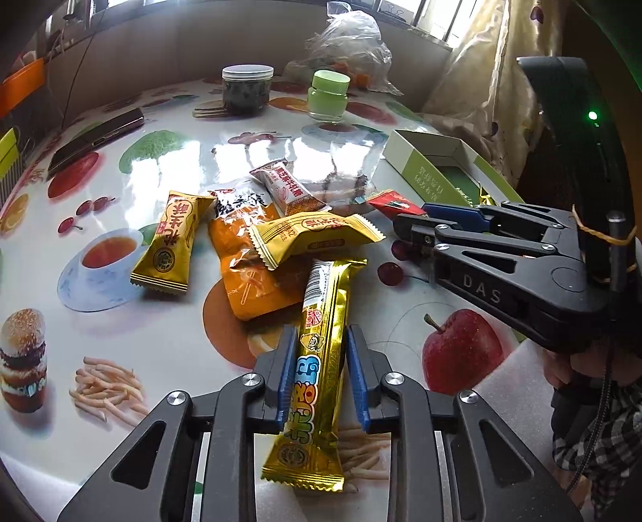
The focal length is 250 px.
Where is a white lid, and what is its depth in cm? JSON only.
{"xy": [241, 73], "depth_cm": 22.4}
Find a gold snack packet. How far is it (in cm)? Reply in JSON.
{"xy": [161, 269], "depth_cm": 12.4}
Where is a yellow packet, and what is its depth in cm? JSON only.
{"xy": [304, 233], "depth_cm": 13.6}
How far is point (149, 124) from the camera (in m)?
0.231
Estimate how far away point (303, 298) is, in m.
0.138
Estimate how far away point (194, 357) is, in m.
0.112
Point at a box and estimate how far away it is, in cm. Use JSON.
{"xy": [417, 156], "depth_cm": 21.0}
